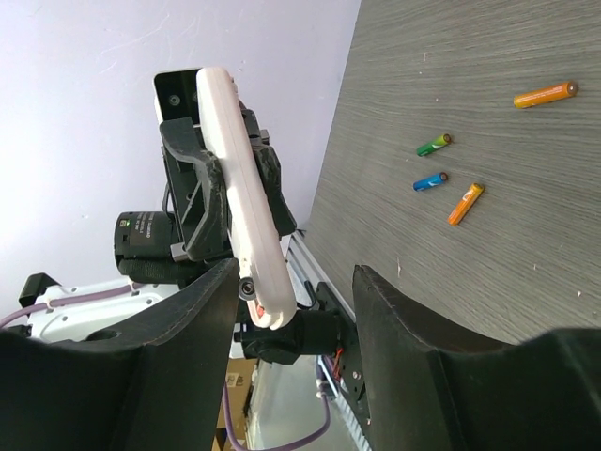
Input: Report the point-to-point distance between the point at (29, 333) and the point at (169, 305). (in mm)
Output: 367 mm
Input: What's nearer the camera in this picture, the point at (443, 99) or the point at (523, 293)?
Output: The point at (523, 293)
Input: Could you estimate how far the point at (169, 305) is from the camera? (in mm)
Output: 95 mm
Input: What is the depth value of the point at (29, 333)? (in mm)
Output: 362 mm
